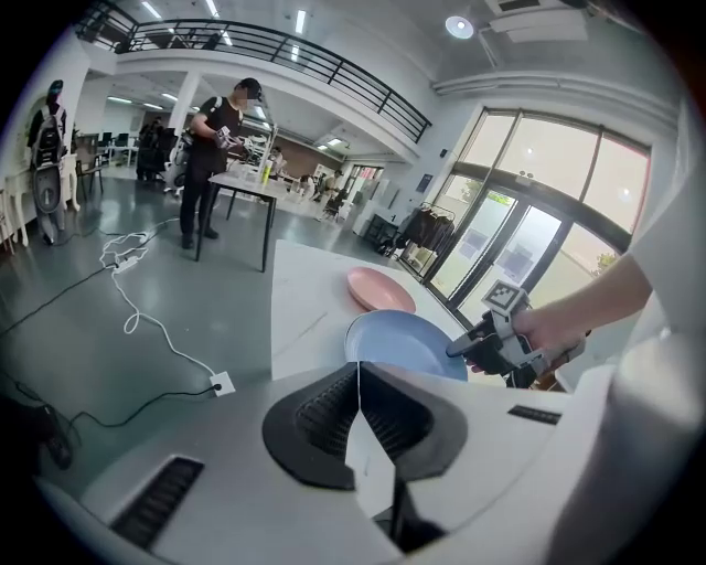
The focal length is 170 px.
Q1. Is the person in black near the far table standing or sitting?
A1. The person in black is standing.

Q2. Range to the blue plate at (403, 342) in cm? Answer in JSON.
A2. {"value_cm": 36}

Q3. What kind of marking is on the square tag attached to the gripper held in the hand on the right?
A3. A black-and-white square marker pattern

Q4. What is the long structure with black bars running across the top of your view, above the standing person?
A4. It is a black railing along an upper-level balcony.

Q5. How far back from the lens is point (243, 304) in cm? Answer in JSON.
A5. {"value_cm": 113}

